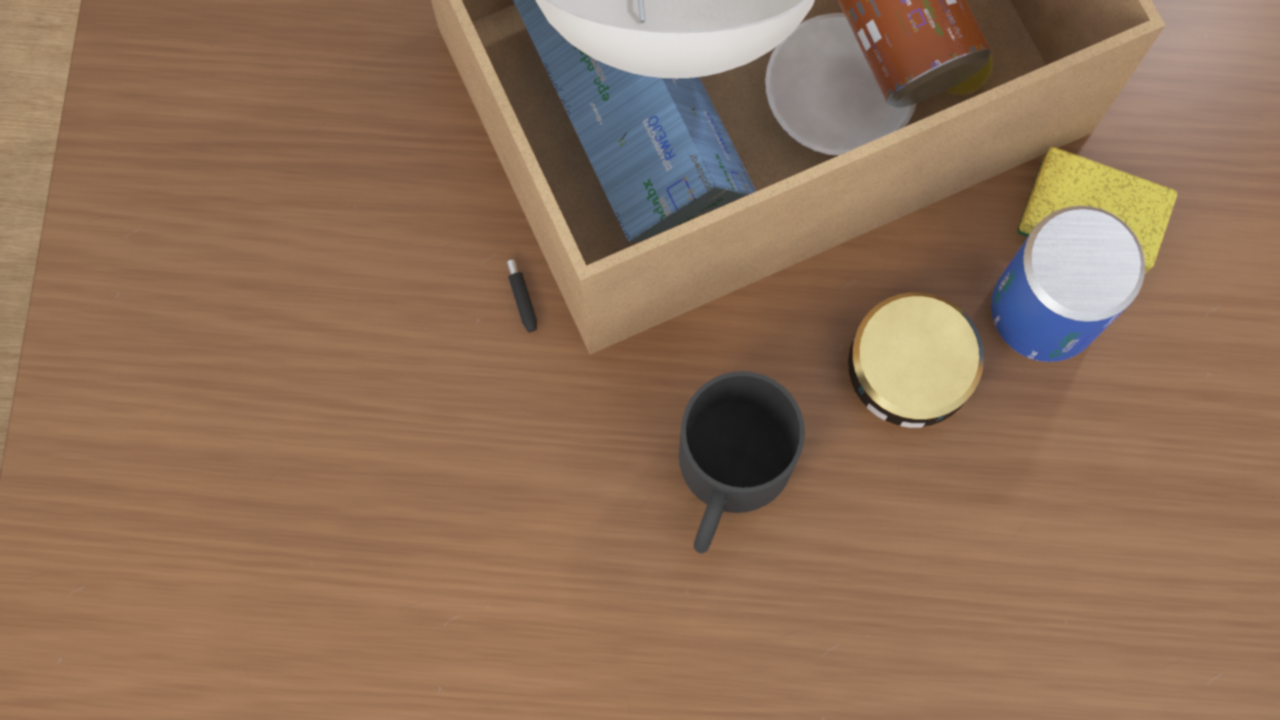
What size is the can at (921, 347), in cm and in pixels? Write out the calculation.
Actual size ~ 8.8 cm
Endpoints: (885, 420), (945, 300)
Size in pixels = sqrt((945 - 885)**2 + (420 - 300)**2) = 134 px
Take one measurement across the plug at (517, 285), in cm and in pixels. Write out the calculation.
Actual size ~ 5.2 cm
Endpoints: (510, 259), (532, 331)
Size in pixels = sqrt((532 - 510)**2 + (331 - 259)**2) = 75 px
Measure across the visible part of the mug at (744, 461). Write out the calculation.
Actual size ~ 8.8 cm
Endpoints: (728, 373), (753, 510)
Size in pixels = sqrt((753 - 728)**2 + (510 - 373)**2) = 139 px
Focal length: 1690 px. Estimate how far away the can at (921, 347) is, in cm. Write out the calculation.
Distance from the camera = focal length * actual size / size in pixels = 1690 * 8.8 / 134 = 111.0 cm
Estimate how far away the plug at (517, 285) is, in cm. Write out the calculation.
Distance from the camera = focal length * actual size / size in pixels = 1690 * 5.2 / 75 = 117.2 cm
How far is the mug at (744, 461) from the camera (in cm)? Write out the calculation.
Distance from the camera = focal length * actual size / size in pixels = 1690 * 8.8 / 139 = 107.0 cm
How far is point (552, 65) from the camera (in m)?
1.112
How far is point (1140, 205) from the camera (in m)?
1.128
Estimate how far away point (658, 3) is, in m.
1.091
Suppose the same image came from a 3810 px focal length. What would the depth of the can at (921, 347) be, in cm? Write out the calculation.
Distance from the camera = focal length * actual size / size in pixels = 3810 * 8.8 / 134 = 250.2 cm
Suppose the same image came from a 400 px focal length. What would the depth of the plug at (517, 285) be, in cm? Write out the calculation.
Distance from the camera = focal length * actual size / size in pixels = 400 * 5.2 / 75 = 27.7 cm
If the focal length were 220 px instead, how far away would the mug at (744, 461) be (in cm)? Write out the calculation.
Distance from the camera = focal length * actual size / size in pixels = 220 * 8.8 / 139 = 13.9 cm
